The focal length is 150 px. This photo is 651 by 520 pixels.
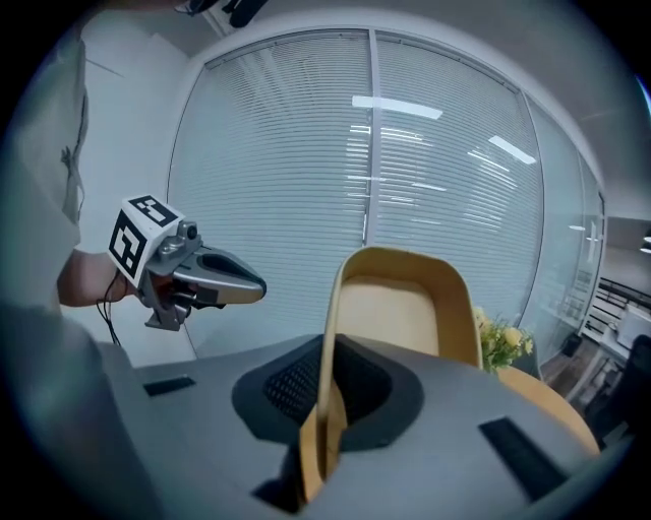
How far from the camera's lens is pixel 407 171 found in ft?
1.633

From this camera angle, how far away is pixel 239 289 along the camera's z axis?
15.6 centimetres

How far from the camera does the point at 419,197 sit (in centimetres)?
51.2

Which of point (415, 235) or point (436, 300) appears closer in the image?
point (436, 300)

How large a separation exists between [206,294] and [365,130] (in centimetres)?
68.7

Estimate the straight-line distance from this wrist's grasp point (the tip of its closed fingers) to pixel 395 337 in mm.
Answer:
81

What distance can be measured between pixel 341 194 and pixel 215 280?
0.507m

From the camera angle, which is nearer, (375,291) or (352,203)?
(375,291)

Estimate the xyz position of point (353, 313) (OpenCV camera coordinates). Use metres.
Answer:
(0.024, 0.051, 0.136)

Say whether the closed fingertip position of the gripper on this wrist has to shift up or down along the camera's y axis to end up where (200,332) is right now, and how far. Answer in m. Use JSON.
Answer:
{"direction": "down", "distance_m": 0.396}

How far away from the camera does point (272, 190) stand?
552 mm

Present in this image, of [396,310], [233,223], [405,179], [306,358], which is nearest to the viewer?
[306,358]

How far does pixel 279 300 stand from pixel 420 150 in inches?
33.60

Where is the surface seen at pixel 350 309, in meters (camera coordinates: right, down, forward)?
(0.021, 0.047, 0.137)

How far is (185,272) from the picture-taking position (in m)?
0.130

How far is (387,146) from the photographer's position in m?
0.486

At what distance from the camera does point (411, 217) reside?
0.532 metres

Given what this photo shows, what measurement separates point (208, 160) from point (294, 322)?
862 millimetres

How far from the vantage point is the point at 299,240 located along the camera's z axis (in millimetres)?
587

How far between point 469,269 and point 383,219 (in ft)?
1.503

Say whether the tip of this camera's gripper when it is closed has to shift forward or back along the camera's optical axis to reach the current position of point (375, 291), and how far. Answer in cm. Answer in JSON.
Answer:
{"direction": "forward", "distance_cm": 3.9}

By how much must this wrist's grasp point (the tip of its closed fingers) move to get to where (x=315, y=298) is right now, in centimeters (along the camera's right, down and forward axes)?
(-4.3, 11.6, 52.8)

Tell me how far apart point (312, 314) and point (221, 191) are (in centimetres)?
67.8

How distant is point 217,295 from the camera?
0.476 feet

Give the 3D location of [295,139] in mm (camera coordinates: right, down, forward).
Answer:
(-125, -463, 505)

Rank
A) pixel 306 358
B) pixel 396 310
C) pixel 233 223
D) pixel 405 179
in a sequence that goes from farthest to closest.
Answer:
pixel 233 223 → pixel 405 179 → pixel 396 310 → pixel 306 358

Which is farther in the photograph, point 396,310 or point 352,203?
point 352,203
